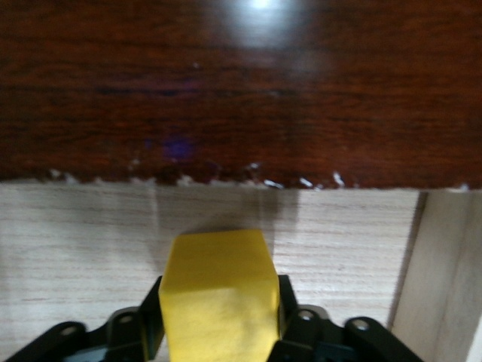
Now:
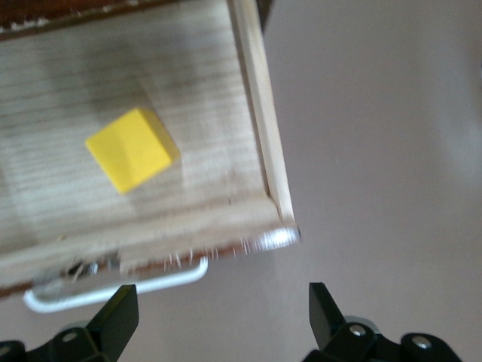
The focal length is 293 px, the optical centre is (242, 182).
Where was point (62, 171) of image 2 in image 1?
[104, 287]
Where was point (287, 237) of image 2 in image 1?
out of view
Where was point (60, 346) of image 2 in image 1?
on the gripper
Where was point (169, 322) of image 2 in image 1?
out of view
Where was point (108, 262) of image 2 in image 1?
out of view
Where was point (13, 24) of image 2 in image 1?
[181, 179]
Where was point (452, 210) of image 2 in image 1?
out of view
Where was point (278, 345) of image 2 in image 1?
out of view
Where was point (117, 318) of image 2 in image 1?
on the gripper
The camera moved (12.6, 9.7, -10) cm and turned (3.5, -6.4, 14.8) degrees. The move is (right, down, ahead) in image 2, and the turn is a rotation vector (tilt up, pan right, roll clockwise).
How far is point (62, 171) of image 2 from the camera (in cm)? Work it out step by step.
Match in image 1: (104, 287)
Lens distortion: small
With the camera's turn undone = (104, 287) rotated by (-3.5, 6.4, -14.8) degrees = (171, 330)
Parallax in y = 330 − 171 = 159 px
Pixels from centre = 330 − 182 = 148 px
Depth = (focal length × move down − pixels from centre × move ahead) ÷ parallax = (293 × 9.7 − 148 × (-10)) ÷ 159 = (2842.1 − (-1480)) ÷ 159 = 4322.1 ÷ 159 = 27.2 cm
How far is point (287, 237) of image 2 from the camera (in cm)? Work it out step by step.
Match in image 1: out of view, so can't triangulate
Depth by eye ≈ 22.4 cm
